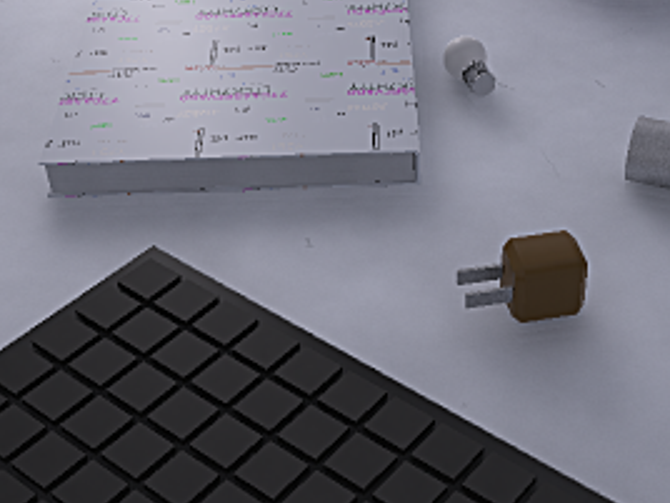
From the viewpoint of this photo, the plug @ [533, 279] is 40.8cm away.
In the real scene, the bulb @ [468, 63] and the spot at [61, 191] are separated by 18.8cm, point to point.
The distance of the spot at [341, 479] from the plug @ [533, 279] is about 10.3cm.
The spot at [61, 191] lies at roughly 49.9cm from the camera.
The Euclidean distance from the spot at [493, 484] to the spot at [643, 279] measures 12.9cm.
